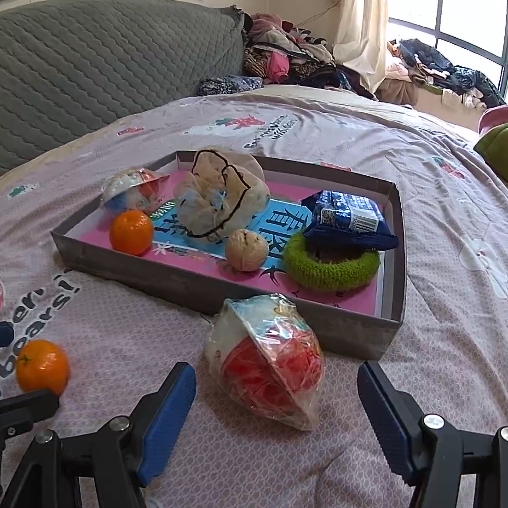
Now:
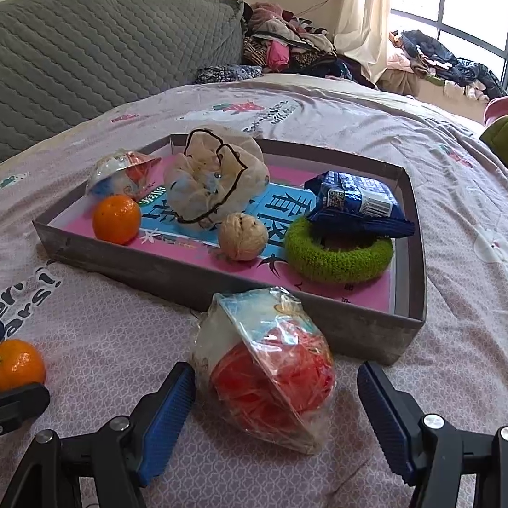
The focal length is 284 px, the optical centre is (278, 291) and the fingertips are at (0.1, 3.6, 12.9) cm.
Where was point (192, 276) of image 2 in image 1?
[202, 284]
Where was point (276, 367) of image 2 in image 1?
[275, 355]
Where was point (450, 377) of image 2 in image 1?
[429, 372]
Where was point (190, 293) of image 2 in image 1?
[201, 299]
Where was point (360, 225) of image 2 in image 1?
[350, 239]
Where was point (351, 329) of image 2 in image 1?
[340, 330]
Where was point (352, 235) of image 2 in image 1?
[343, 248]
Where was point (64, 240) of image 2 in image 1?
[80, 250]
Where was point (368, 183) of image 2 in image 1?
[358, 201]
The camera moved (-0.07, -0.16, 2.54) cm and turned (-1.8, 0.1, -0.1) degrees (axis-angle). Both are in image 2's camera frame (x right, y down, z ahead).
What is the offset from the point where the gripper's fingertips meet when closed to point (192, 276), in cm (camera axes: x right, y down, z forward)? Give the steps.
Match in image 1: (202, 284)
Lens distortion: too large to triangulate
Depth by eye ≈ 14.0 cm
Right of the camera ≈ -4.4 cm
Down from the camera ≈ -0.8 cm
From the fingertips = (right, down, depth) - fingertips = (-4.4, -0.8, 14.0) - (0.1, 3.6, 12.9) = (-4.5, -4.4, 1.1) cm
Would closing now pinch that exact spot? no
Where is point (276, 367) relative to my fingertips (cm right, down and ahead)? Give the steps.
Match in image 1: (275, 355)
Lens distortion: small
Without the rotation = (275, 355) rotated by (1.8, -0.1, 0.1) degrees = (274, 346)
Parallax in y = 346 - 367 = -21 px
Pixels from centre = 346 - 291 = 55 px
Depth = (focal length × move down - pixels from centre × move ahead) / parallax = (284 × (-0.16) - 55 × 2.54) / (-21) = (-45.44 - 139.7) / (-21) = -185.14 / (-21) = 8.8 cm
Right of the camera = (x - centre x) × depth / focal length = (276 - 278) × 8.8 / 284 = -0.1 cm
Down from the camera = (y - centre y) × depth / focal length = (367 - 291) × 8.8 / 284 = 2.4 cm
From the fingertips = (right, down, depth) - fingertips = (-0.1, 2.4, 8.8) - (0.1, 3.6, 12.9) = (-0.2, -1.2, -4.1) cm
Would closing now pinch that exact spot? no
